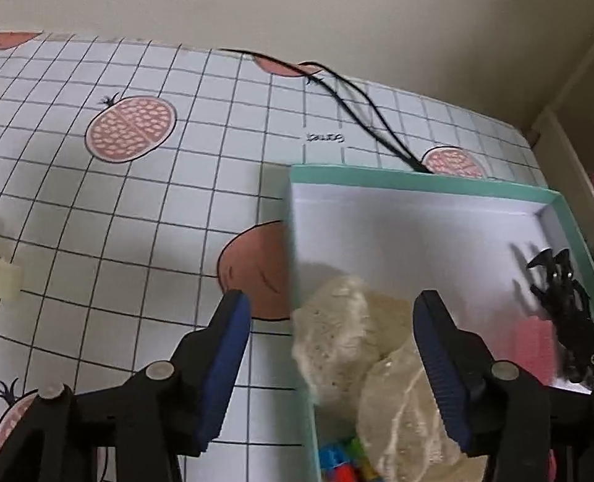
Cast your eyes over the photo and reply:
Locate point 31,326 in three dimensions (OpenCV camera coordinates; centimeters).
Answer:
(-14.0, 4.9, 16.2)

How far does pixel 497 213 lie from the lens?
0.269m

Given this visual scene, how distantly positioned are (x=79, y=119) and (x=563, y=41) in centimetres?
51.0

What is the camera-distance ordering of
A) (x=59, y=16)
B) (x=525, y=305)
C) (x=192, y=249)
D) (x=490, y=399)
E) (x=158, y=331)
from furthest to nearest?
(x=59, y=16), (x=525, y=305), (x=192, y=249), (x=158, y=331), (x=490, y=399)

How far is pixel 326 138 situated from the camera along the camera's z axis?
0.279 metres

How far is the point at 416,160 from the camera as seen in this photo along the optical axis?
284mm

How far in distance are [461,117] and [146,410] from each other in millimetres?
367

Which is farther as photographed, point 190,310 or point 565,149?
point 565,149

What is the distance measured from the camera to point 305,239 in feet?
0.733

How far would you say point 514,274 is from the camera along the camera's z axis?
24.3cm

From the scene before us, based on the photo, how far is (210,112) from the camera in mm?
266

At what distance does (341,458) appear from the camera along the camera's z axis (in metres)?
0.140

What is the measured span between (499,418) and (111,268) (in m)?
0.191

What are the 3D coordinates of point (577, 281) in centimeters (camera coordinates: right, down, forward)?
(21.2, 3.7, 23.3)

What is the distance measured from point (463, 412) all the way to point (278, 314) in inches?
5.37

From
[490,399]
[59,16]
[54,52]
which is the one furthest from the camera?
[59,16]

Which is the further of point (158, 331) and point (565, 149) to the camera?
point (565, 149)

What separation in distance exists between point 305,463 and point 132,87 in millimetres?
281

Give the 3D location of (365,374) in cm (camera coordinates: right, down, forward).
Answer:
(2.7, 5.4, 14.5)

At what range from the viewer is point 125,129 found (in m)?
0.241

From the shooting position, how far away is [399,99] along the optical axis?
12.88 inches

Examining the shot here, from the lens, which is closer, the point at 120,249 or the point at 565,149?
the point at 120,249

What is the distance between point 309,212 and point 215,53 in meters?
0.182
